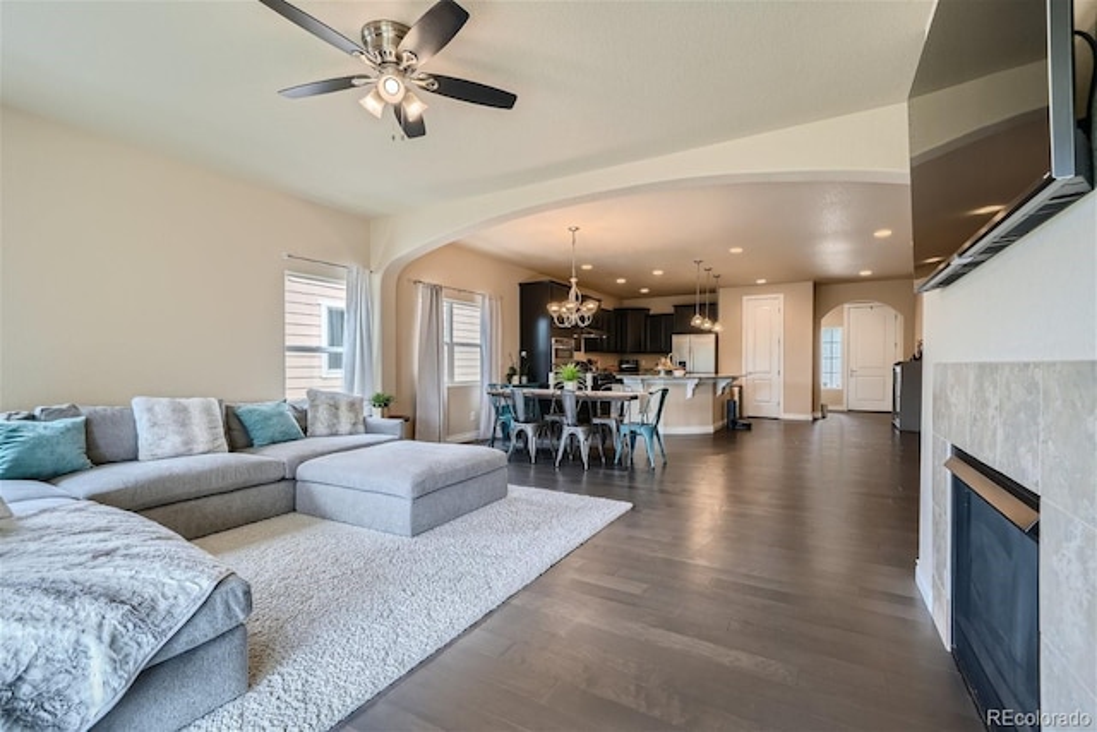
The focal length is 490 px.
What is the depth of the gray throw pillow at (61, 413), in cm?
316.2
